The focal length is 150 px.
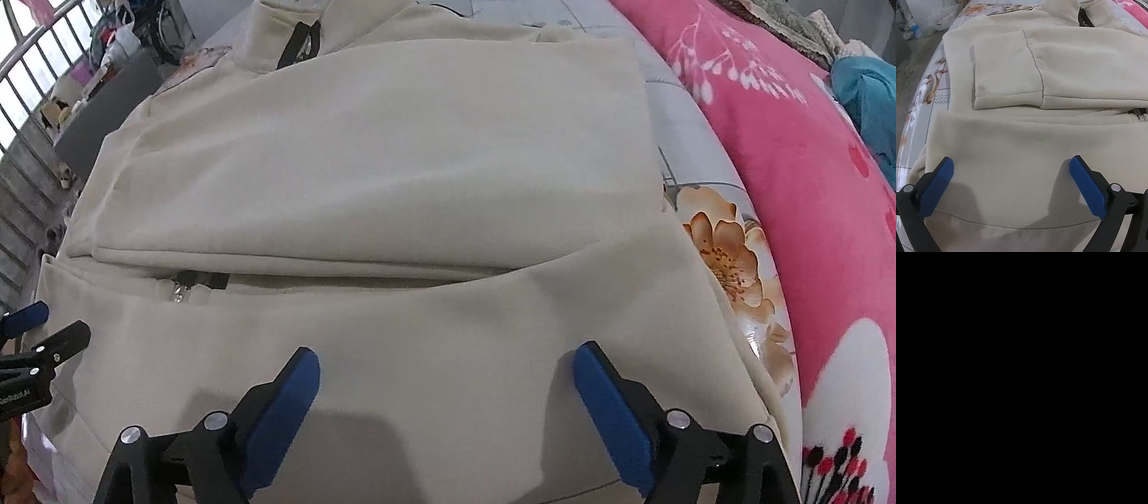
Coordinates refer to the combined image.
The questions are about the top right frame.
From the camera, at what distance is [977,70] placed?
144mm

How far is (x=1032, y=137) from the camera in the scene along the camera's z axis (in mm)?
127

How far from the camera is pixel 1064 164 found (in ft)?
0.386

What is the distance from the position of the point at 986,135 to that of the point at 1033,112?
0.160 ft

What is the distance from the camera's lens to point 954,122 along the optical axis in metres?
0.114

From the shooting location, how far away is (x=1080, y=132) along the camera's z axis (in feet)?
0.424

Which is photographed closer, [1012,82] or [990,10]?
[1012,82]

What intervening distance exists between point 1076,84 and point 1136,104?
3.32 inches

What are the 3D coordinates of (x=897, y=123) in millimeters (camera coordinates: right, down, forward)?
(-757, -4, 657)

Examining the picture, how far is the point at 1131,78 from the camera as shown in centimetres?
14.7

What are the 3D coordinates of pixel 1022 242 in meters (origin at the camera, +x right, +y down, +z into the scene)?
(0.002, 0.094, 0.090)

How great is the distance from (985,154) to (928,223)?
0.290 ft

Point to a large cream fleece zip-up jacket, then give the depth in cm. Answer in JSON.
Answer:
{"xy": [1059, 66], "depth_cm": 14.7}

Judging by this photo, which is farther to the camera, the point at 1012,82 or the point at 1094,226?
the point at 1012,82

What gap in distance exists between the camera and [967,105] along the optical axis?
134mm

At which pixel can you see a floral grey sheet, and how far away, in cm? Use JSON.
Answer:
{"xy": [932, 99], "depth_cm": 15.0}

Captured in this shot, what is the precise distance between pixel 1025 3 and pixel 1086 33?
22.2cm

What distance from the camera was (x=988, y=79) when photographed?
0.139 meters

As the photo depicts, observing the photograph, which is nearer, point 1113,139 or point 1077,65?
point 1113,139
